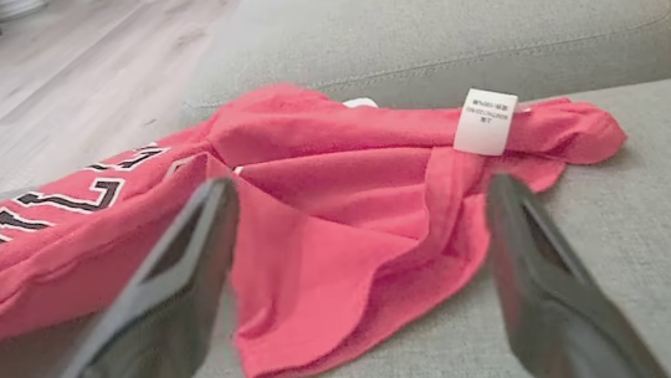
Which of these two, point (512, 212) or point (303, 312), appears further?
point (303, 312)

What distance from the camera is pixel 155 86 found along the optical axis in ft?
5.73

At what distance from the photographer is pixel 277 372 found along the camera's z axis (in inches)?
9.22

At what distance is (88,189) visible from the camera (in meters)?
0.32

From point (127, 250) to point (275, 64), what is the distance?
404mm

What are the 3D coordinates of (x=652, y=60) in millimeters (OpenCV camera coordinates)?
(298, -121, 559)

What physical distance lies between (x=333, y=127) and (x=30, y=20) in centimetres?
322.4

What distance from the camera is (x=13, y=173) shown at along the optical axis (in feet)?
4.75

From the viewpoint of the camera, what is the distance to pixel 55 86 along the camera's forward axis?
197.9 cm

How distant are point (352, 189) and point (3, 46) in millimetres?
2845

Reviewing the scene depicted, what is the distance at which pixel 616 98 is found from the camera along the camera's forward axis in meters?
0.37

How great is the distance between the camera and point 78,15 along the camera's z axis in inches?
113.02

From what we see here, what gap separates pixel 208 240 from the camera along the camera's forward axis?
0.09 m

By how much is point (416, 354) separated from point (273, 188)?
0.350 ft

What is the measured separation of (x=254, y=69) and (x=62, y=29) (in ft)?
7.93

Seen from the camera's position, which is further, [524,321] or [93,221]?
[93,221]

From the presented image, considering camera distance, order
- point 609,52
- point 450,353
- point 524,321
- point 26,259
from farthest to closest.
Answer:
point 609,52 > point 26,259 > point 450,353 > point 524,321

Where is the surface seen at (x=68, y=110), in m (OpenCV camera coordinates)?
(-0.755, -0.225, 1.747)

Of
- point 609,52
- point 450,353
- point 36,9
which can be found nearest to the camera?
point 450,353

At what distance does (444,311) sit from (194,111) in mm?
457

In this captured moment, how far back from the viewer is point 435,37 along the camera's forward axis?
1.966ft

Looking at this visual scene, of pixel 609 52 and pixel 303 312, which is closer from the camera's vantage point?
pixel 303 312

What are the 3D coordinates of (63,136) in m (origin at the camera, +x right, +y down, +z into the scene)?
(-0.695, -0.137, 1.583)
